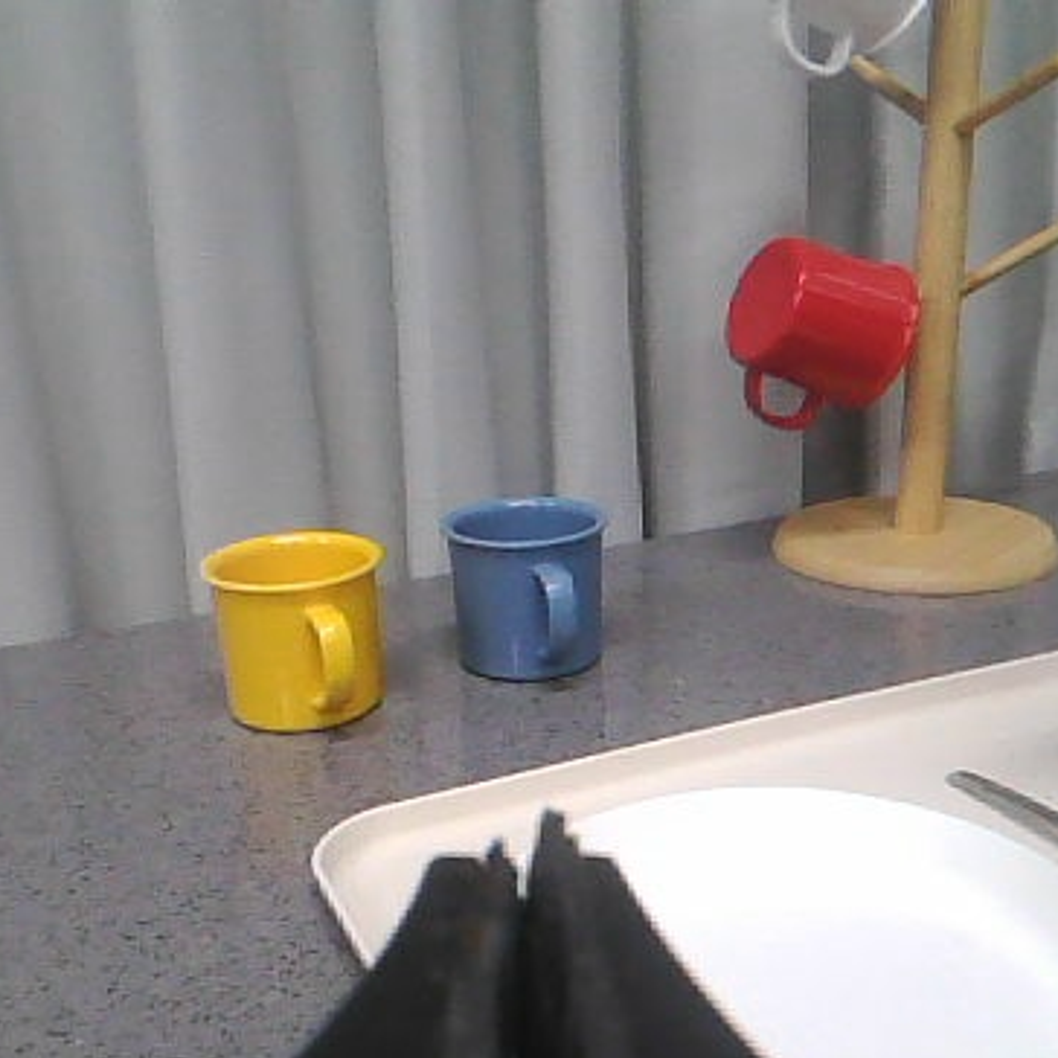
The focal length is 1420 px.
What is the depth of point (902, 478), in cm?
78.2
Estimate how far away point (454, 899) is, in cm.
11.0
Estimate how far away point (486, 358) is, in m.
0.780
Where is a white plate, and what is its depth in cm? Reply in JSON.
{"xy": [928, 980], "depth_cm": 40.8}
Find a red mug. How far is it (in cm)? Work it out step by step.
Location: (821, 318)
Endpoints: (727, 313), (903, 365)
Apparent size = √((903 − 727)² + (365 − 313)²) = 184 px
Real size ≈ 9.4 cm
Distance = focal length × real size / apparent size = 1420 × 9.4 / 184 = 72.5 cm
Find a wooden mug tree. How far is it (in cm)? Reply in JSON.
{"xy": [922, 544], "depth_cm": 77.2}
